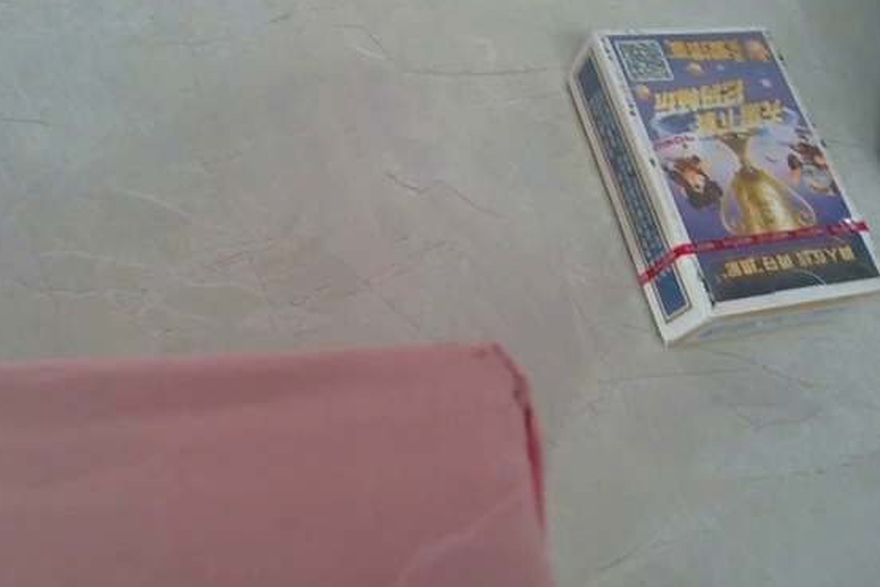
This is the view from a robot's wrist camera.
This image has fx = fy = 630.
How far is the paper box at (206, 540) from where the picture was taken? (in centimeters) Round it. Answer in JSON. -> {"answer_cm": 11}
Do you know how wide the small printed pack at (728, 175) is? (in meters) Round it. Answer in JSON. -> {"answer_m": 0.06}
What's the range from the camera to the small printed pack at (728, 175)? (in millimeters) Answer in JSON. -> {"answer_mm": 163}
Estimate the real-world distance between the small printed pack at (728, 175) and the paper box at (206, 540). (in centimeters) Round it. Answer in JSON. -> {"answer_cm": 16}
